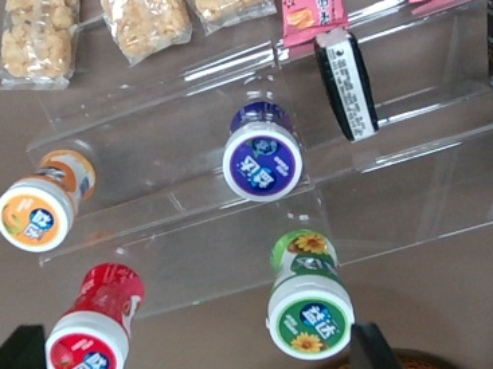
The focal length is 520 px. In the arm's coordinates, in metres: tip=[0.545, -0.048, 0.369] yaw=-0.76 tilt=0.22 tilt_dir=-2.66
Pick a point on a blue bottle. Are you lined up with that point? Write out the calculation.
Blue bottle: pixel (262, 153)
Where the gripper would land: (245, 123)
Gap right in the picture ~ 0.013 m
Gap up in the picture ~ -0.017 m
Picture right, in the arm's axes = (cos(yaw), sin(yaw)) = (cos(-0.76), sin(-0.76)) = (0.725, -0.689)
Picture up, in the arm's axes = (-sin(yaw), cos(yaw)) = (0.689, 0.725)
Move = gap right * picture right + gap up * picture up = 0.013 * (0.725, -0.689) + (-0.017) * (0.689, 0.725) = (-0.002, -0.021) m
Goal = tip + move = (0.545, -0.048) + (-0.002, -0.021) = (0.543, -0.069) m
Length of the move = sqrt((-0.002)**2 + (-0.021)**2) = 0.021 m
Lined up (within 0.02 m)? 0.021 >= 0.02, so no
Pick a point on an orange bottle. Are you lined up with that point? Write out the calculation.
Orange bottle: pixel (42, 203)
Where the gripper would land: (245, 123)
Gap right in the picture ~ -0.148 m
Gap up in the picture ~ -0.055 m
Picture right, in the arm's axes = (cos(yaw), sin(yaw)) = (cos(-0.76), sin(-0.76)) = (0.725, -0.689)
Picture up, in the arm's axes = (-sin(yaw), cos(yaw)) = (0.689, 0.725)
Move = gap right * picture right + gap up * picture up = -0.148 * (0.725, -0.689) + (-0.055) * (0.689, 0.725) = (-0.145, 0.062) m
Goal = tip + move = (0.545, -0.048) + (-0.145, 0.062) = (0.400, 0.014) m
Length of the move = sqrt((-0.145)**2 + 0.062**2) = 0.158 m
Lined up (within 0.02 m)? 0.158 >= 0.02, so no
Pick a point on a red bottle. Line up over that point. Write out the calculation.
Red bottle: pixel (96, 332)
Where the gripper would land: (245, 123)
Gap right in the picture ~ -0.096 m
Gap up in the picture ~ -0.121 m
Picture right, in the arm's axes = (cos(yaw), sin(yaw)) = (cos(-0.76), sin(-0.76)) = (0.725, -0.689)
Picture up, in the arm's axes = (-sin(yaw), cos(yaw)) = (0.689, 0.725)
Move = gap right * picture right + gap up * picture up = -0.096 * (0.725, -0.689) + (-0.121) * (0.689, 0.725) = (-0.153, -0.022) m
Goal = tip + move = (0.545, -0.048) + (-0.153, -0.022) = (0.392, -0.070) m
Length of the move = sqrt((-0.153)**2 + (-0.022)**2) = 0.155 m
Lined up already (within 0.02 m)? 0.155 >= 0.02, so no
